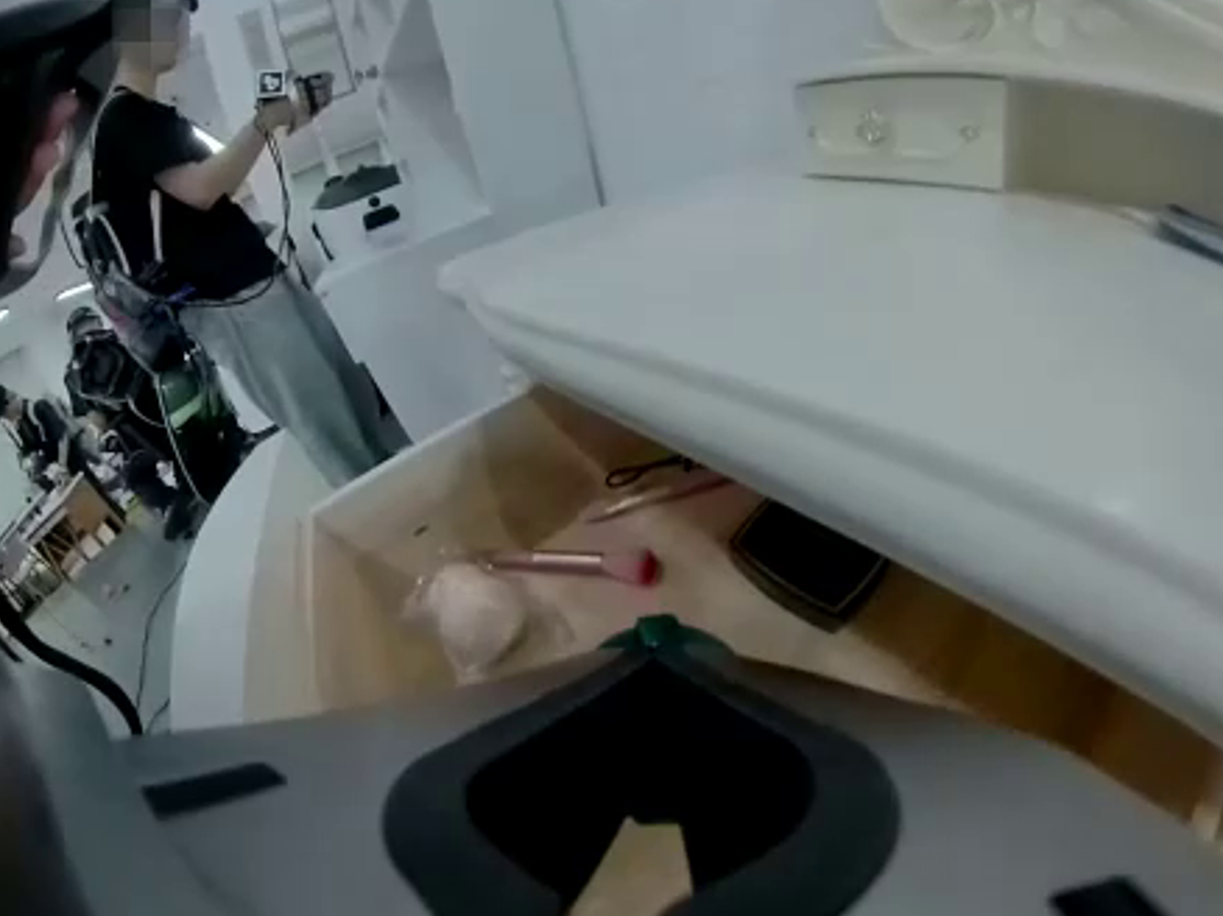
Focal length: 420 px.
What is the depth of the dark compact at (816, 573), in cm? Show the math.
Physical size: about 6.5 cm
Edge pixels: (734, 531), (866, 599)
Size in the image = sqrt((866 - 734)^2 + (599 - 531)^2) = 148 px
Distance from the camera = focal length * physical size / size in the image = 420 * 6.5 / 148 = 18.4 cm
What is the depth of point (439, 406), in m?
0.85
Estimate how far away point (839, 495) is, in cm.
7.2
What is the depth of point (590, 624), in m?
0.19
